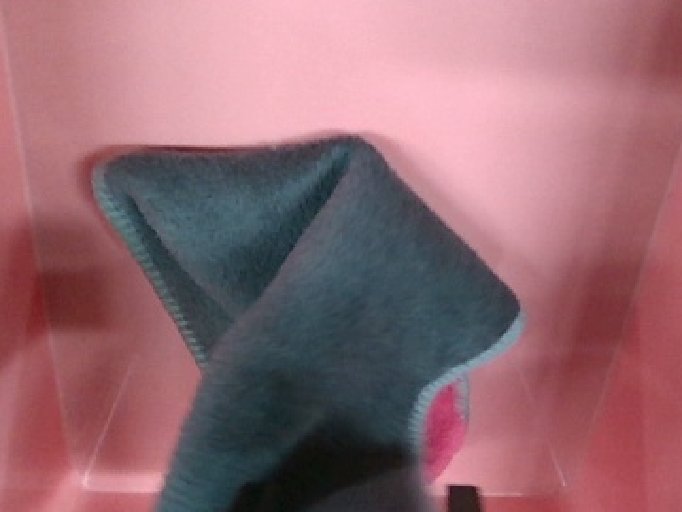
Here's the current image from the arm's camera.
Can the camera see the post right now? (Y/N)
N.
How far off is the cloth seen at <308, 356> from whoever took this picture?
About 0.186 meters.
